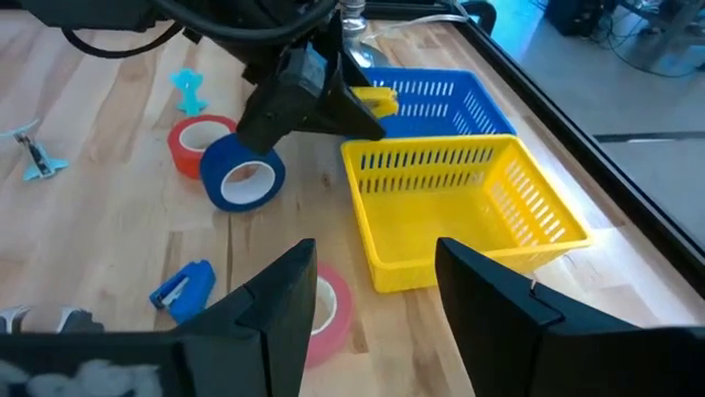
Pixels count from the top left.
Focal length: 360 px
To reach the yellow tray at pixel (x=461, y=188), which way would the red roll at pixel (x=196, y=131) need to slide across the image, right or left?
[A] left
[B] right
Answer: [B] right
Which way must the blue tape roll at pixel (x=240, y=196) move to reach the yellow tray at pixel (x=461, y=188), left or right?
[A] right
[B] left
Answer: [A] right
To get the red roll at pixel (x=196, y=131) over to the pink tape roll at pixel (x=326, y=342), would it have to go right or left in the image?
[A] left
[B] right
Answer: [B] right
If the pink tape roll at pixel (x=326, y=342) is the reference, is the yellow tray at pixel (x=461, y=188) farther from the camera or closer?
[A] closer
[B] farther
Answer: [B] farther
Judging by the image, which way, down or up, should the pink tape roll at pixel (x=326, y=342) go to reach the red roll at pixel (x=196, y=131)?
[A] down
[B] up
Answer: [B] up
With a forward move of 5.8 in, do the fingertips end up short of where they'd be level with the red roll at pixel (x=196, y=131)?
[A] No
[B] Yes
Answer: [B] Yes
